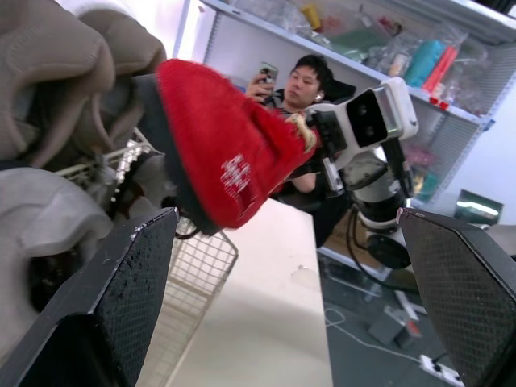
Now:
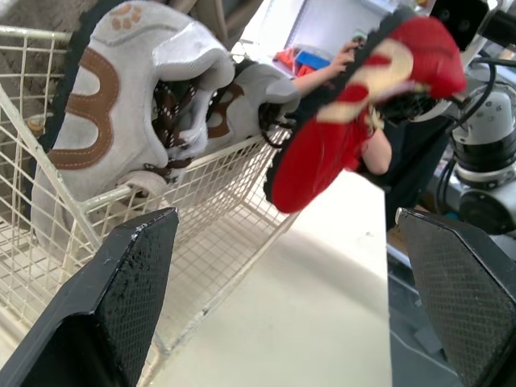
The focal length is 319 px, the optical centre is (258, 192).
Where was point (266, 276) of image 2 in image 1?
[203, 351]
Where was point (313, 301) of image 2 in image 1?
[253, 362]
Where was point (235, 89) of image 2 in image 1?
[134, 187]
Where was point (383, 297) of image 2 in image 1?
[321, 334]
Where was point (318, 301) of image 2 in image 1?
[259, 360]
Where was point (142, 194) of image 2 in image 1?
hidden
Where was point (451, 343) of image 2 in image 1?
on the gripper
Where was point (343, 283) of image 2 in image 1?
[281, 331]
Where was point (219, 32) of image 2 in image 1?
[105, 147]
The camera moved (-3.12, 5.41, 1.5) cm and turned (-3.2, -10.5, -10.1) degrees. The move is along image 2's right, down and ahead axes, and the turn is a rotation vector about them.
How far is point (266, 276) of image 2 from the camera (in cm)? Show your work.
Match in image 1: (203, 351)
Lens distortion: small
With the camera's turn undone = (203, 351) rotated by (3.2, 10.5, 10.1) degrees = (238, 320)
Disparity in y = 320 - 276 = 44 px
Pixels from centre = 320 - 192 = 128 px
Depth = (focal length * move down - pixels from centre * move ahead) / disparity = (319 * 5.41 - 128 * 1.5) / 44 = (1725.79 - 192) / 44 = 1533.79 / 44 = 34.9 cm
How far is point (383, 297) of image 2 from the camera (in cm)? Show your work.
Match in image 1: (321, 334)
Lens distortion: small
With the camera's turn undone = (321, 334) rotated by (3.2, 10.5, 10.1) degrees = (356, 333)
Disparity in y = 333 - 297 = 36 px
Pixels from centre = 333 - 192 = 141 px
Depth = (focal length * move down - pixels from centre * move ahead) / disparity = (319 * 5.41 - 141 * 1.5) / 36 = (1725.79 - 211.5) / 36 = 1514.29 / 36 = 42.1 cm
